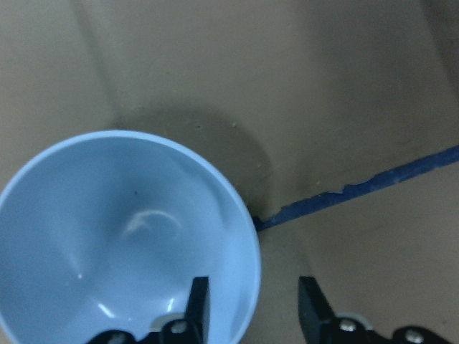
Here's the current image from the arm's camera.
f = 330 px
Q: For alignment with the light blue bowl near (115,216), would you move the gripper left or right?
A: left
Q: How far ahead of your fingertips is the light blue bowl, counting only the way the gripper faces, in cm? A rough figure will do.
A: 5
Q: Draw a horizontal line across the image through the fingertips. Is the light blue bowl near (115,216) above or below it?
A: above
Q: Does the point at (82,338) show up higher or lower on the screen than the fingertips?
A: lower
